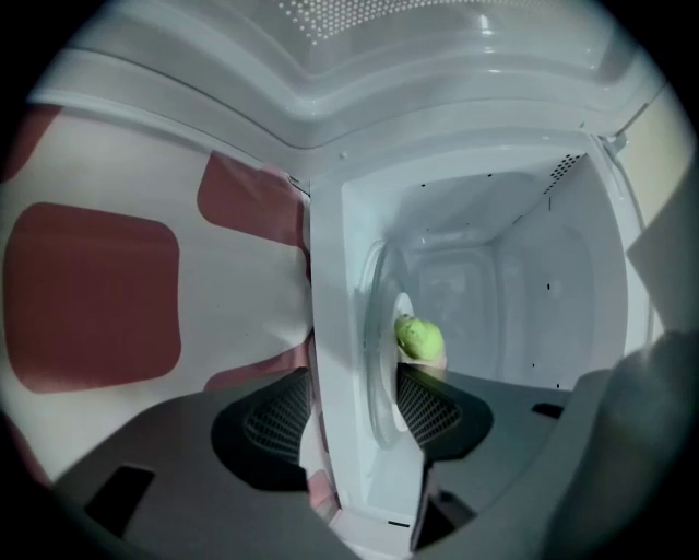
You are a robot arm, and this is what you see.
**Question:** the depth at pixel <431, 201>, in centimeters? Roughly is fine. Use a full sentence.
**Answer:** Relative to the camera, pixel <431, 201> sits at a depth of 16 cm.

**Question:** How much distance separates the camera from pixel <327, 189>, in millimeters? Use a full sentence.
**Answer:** The range from the camera to pixel <327, 189> is 108 mm.

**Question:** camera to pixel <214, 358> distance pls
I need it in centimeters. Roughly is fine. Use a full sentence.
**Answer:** Pixel <214, 358> lies at roughly 7 cm from the camera.

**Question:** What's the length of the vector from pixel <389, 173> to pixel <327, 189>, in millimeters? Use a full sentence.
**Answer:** Between pixel <389, 173> and pixel <327, 189>, the distance is 44 mm.

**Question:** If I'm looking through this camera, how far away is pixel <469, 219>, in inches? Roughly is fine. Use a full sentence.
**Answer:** The distance between the lens and pixel <469, 219> is 8 in.

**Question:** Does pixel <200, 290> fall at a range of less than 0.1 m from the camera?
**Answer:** yes

